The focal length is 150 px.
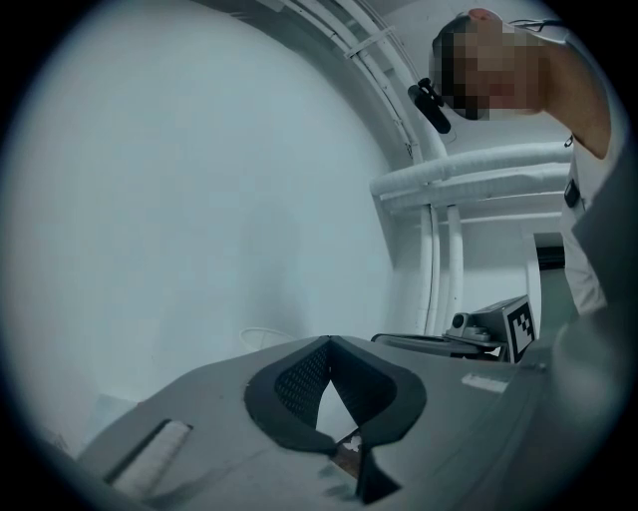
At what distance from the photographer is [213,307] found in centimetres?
35.8

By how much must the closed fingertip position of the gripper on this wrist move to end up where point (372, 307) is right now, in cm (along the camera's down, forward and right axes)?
(27.9, 79.4, 32.5)

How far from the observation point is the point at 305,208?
59.0 cm

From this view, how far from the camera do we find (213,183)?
0.364 m

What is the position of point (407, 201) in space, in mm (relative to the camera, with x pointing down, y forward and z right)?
(-397, 961, 628)

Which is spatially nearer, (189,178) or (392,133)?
(189,178)

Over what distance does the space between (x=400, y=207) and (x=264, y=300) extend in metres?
1.095

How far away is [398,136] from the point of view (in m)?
1.391

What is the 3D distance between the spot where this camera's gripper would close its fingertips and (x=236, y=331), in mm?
424

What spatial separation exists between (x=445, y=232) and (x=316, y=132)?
100.8 centimetres

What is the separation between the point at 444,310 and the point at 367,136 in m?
1.411

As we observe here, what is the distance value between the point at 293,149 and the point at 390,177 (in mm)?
667

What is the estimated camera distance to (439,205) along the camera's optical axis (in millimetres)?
834

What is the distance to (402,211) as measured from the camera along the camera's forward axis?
1.110m

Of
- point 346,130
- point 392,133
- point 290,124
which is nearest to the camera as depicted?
point 290,124

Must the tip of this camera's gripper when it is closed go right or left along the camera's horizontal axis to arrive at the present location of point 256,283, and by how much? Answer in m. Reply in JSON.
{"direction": "left", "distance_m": 0.208}

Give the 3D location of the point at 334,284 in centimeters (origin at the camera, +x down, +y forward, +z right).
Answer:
(13.3, 68.0, 6.6)

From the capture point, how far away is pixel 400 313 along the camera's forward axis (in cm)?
102.4

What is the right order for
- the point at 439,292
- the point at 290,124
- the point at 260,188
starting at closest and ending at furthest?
the point at 260,188 < the point at 290,124 < the point at 439,292

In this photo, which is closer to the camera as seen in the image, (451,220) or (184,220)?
(184,220)

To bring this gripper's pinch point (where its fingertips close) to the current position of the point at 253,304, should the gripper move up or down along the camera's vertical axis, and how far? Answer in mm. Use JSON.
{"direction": "down", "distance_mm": 100}

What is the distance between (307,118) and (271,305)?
2.940 feet

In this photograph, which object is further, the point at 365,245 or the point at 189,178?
the point at 365,245

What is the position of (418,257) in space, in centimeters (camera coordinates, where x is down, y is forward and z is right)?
(1.6, 107.3, 78.0)

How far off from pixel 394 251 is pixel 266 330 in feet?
3.636

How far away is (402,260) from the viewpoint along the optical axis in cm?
114.3

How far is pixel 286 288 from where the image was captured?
519 mm
